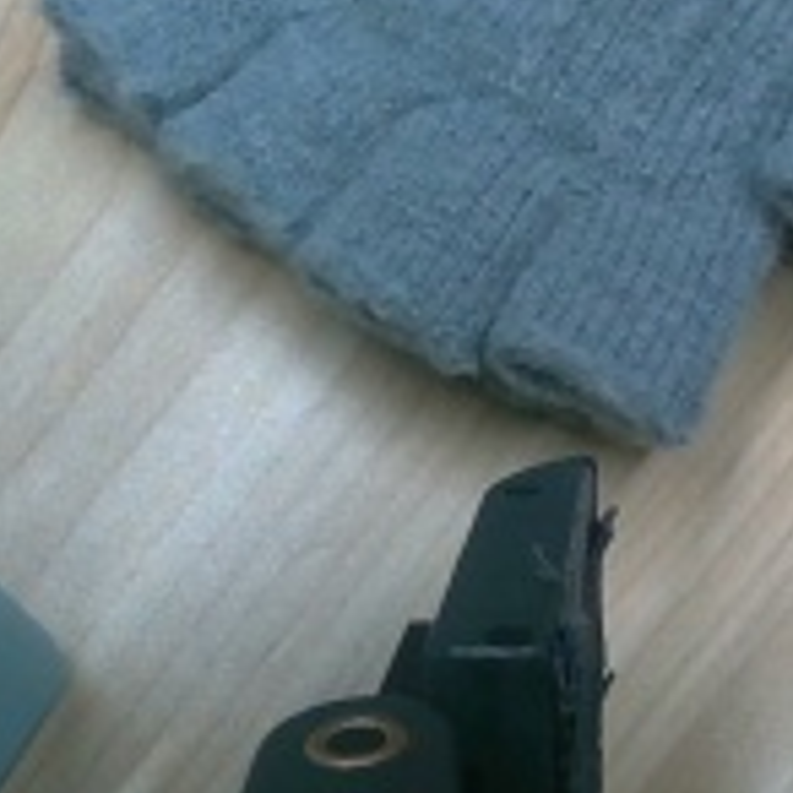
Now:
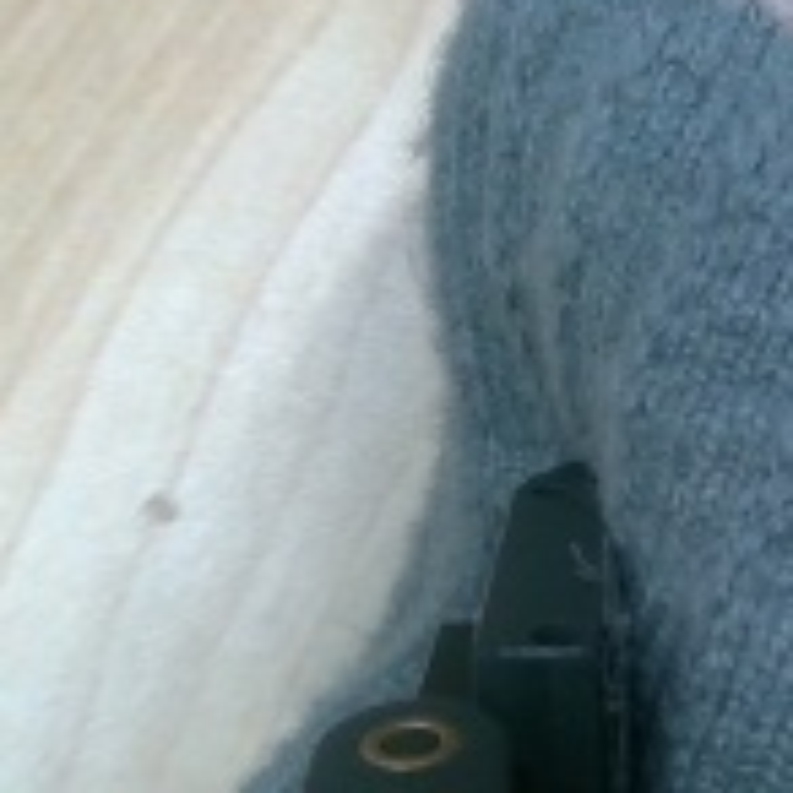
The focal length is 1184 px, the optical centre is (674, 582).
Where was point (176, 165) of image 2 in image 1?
out of view
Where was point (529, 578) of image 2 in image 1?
on the gripper
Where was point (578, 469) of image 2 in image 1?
on the gripper
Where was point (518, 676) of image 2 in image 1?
on the gripper
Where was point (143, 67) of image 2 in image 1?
out of view
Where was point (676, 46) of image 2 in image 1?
out of view
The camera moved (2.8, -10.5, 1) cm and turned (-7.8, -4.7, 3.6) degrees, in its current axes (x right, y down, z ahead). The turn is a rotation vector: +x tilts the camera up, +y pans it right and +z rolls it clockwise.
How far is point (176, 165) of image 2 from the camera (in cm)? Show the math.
Match in image 1: out of view, so can't triangulate
Estimated depth ≈ 15.8 cm
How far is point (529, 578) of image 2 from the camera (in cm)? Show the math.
Match in image 1: it moves with the camera, so can't triangulate
Estimated depth ≈ 8.6 cm
